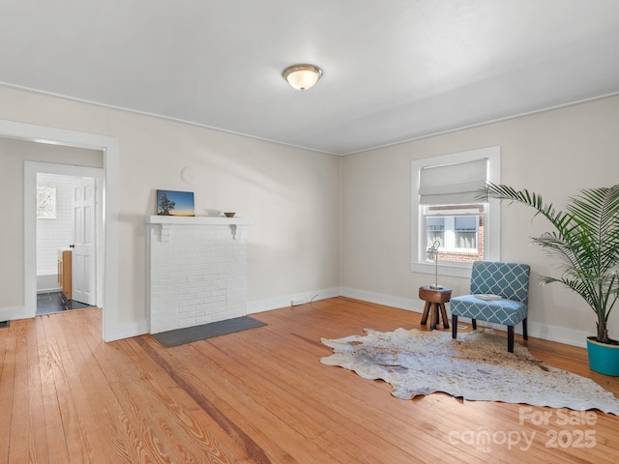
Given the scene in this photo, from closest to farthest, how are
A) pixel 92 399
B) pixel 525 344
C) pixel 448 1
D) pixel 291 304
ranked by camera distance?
pixel 448 1, pixel 92 399, pixel 525 344, pixel 291 304

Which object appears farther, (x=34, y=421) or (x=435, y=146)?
(x=435, y=146)

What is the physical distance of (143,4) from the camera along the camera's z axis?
6.74 ft

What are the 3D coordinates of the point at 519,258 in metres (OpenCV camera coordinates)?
(2.53, 0.32, 4.08)

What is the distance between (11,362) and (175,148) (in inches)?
110

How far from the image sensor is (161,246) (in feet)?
13.4

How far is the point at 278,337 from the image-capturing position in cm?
393

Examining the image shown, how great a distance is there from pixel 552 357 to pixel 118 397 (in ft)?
12.8

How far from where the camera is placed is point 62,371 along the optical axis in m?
2.99

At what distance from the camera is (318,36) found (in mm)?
2398

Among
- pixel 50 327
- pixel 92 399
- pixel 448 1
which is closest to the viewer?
pixel 448 1

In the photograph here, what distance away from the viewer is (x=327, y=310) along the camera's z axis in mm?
5188

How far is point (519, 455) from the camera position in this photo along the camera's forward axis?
1900 mm

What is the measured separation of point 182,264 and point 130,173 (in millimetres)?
1242

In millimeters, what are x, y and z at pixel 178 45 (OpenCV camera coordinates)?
(-980, -1392, 2533)

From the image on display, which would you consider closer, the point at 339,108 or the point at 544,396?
the point at 544,396

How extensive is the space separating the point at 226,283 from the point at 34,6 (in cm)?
339

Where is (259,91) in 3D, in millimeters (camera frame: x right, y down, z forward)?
(-495, -1399, 3367)

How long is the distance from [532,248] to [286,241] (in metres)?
3.39

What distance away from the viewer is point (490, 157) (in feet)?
14.2

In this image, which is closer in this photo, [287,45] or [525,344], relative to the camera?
[287,45]

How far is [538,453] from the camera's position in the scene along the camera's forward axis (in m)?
1.92

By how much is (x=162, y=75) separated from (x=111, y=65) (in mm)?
396
